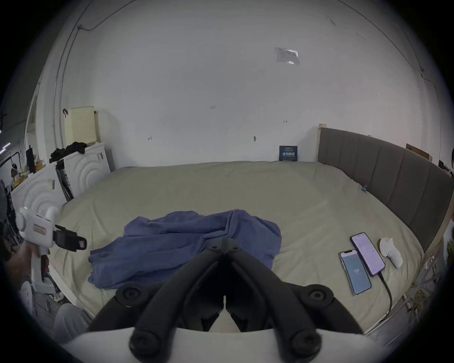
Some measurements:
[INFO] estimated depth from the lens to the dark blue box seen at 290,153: 110.2 centimeters
